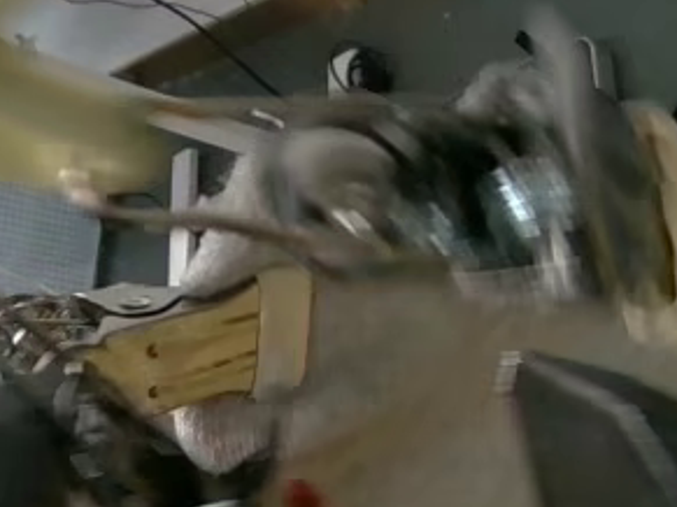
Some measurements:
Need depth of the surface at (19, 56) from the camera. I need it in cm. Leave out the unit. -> 10.4
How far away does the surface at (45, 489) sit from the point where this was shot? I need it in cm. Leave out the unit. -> 8.5
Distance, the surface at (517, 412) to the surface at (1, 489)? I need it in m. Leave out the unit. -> 0.058
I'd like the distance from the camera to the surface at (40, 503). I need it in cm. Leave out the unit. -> 8.4
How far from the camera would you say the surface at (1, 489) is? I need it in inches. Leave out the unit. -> 3.1
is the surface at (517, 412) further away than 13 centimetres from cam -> no
